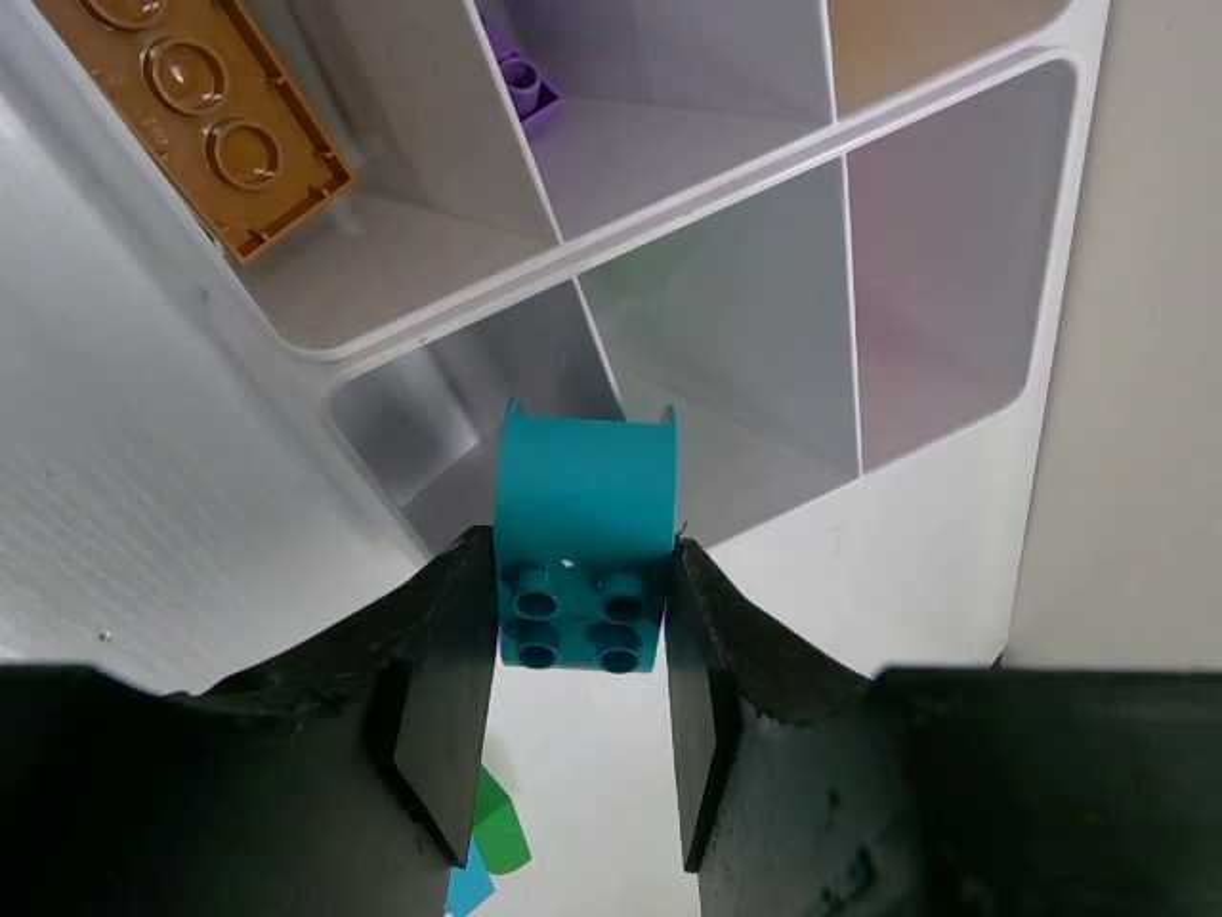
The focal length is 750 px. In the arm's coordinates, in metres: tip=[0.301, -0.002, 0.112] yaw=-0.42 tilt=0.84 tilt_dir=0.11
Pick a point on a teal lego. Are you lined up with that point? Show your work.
Teal lego: pixel (587, 488)
Where the gripper would land if lowered straight down: (580, 549)
Offset right in the image ≈ -0.005 m
Offset up in the image ≈ 0.019 m
Image right, in the arm's axes = (cos(yaw), sin(yaw)) = (cos(-0.42), sin(-0.42)) = (0.913, -0.408)
Image up, in the arm's axes = (-sin(yaw), cos(yaw)) = (0.408, 0.913)
Move = offset right * image right + offset up * image up = -0.005 * (0.913, -0.408) + 0.019 * (0.408, 0.913) = (0.003, 0.019) m
Target = tip + move = (0.301, -0.002) + (0.003, 0.019) = (0.304, 0.017) m
Distance to move = sqrt(0.003^2 + 0.019^2) = 0.019 m
Lined up (within 0.02 m)? 0.019 < 0.02, so yes
